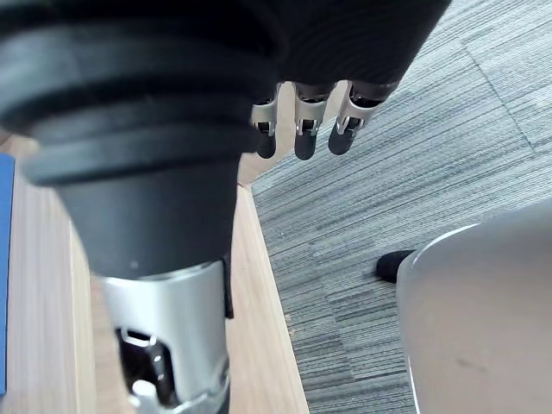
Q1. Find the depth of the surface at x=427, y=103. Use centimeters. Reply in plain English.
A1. I'd say 62.4cm.

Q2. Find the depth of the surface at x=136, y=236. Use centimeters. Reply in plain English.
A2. I'd say 5.7cm.

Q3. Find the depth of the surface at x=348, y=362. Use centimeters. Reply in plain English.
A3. I'd say 56.9cm.

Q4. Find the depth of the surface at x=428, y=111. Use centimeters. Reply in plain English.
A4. I'd say 61.9cm.

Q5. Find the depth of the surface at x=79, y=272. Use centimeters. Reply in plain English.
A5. I'd say 27.5cm.

